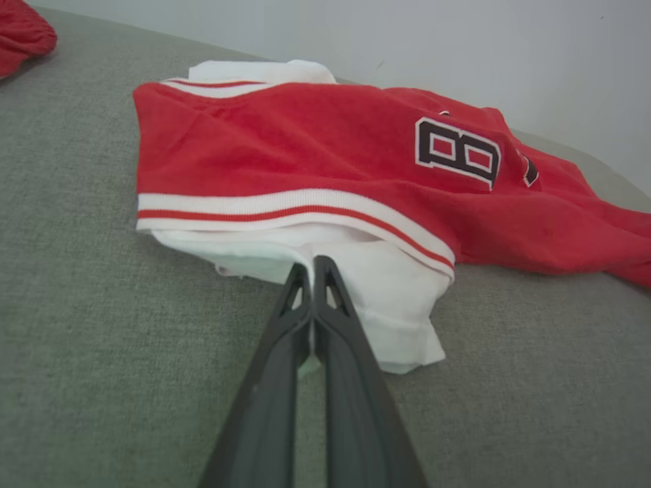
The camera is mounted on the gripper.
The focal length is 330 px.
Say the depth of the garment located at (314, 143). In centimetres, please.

15.7 centimetres

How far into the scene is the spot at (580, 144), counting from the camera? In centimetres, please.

78.8 centimetres

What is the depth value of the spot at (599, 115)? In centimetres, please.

74.4 centimetres

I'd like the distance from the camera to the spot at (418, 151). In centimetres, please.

18.1 centimetres

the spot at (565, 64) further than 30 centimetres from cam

yep

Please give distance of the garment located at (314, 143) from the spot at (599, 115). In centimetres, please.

88.7 centimetres

